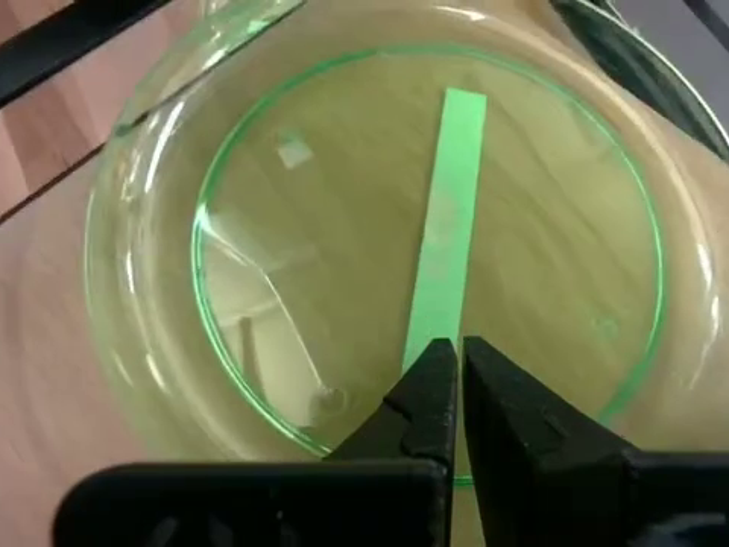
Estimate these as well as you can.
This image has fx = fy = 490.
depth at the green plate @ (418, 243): 4.8 in.
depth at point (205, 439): 4.3 in.
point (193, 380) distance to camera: 4.4 in.
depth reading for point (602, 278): 4.7 in.
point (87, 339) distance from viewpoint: 4.5 in.
